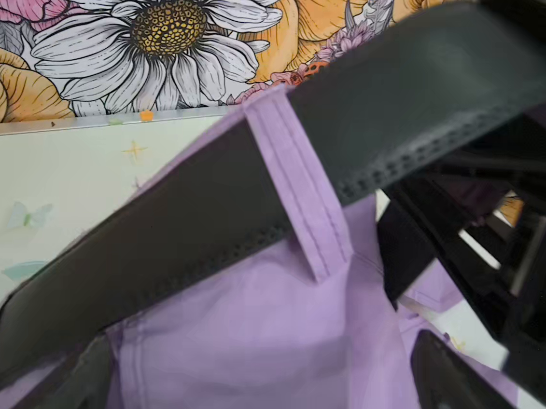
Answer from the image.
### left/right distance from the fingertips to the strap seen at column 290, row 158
Right 0.6 cm

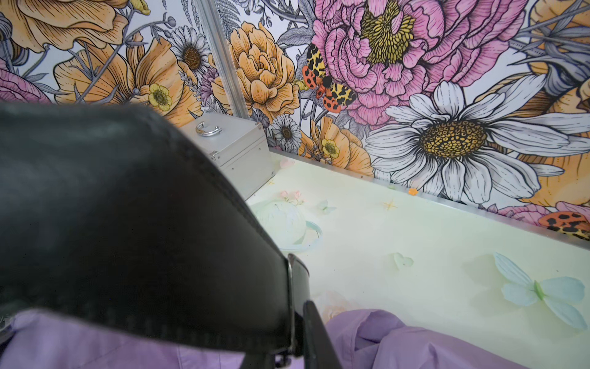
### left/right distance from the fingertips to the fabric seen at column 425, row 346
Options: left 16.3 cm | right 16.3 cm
right 16.3 cm

